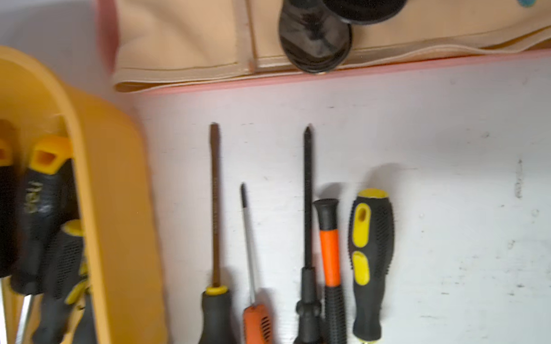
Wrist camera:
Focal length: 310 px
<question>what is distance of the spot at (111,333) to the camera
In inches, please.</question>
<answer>5.9 inches</answer>
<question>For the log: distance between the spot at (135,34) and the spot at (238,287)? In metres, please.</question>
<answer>0.163 metres</answer>
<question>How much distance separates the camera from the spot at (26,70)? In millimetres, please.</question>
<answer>164 millimetres</answer>
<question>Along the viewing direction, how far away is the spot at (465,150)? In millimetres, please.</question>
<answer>174 millimetres</answer>
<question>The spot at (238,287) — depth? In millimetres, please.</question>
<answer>201 millimetres</answer>
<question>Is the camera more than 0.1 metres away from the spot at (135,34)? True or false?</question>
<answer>true</answer>
